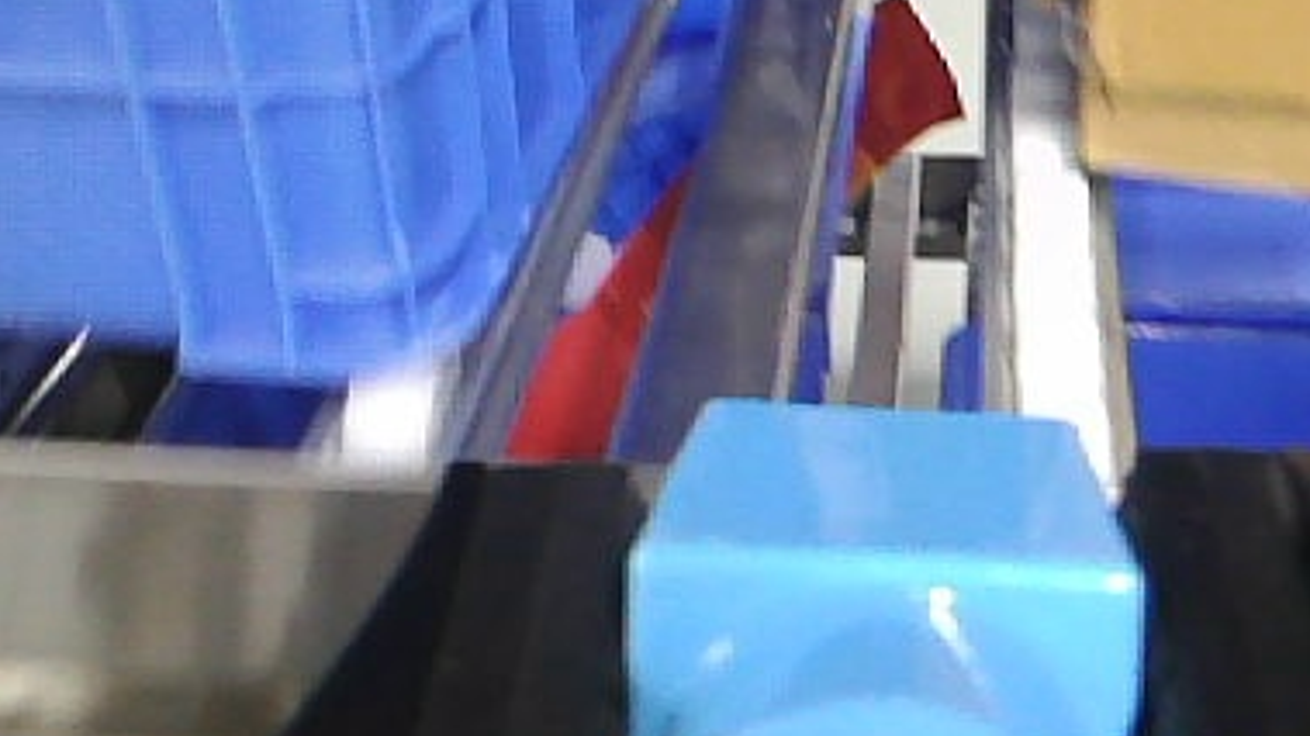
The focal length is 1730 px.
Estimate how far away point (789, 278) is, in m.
0.452
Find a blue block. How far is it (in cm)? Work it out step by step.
Position in the image: (831, 554)
Endpoints: (629, 588), (1141, 607)
Span in pixels = √((1141 − 629)² + (607 − 588)²) = 512 px
Actual span ≈ 2.9 cm
Depth = focal length × actual span ÷ span in pixels = 1730 × 2.9 ÷ 512 = 9.8 cm
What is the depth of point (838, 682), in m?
0.093
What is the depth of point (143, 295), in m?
0.438
